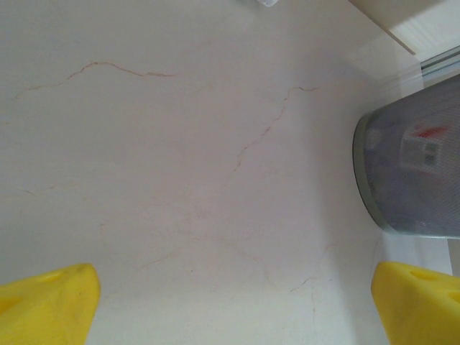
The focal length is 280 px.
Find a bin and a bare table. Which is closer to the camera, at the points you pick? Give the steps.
Bin: at (413, 172), depth ≈ 36.8 cm
Bare table: at (216, 180), depth ≈ 27.4 cm
Comparison: 27.4 < 36.8
Answer: bare table
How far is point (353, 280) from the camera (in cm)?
37.3
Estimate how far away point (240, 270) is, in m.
0.27
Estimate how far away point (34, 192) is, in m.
0.19
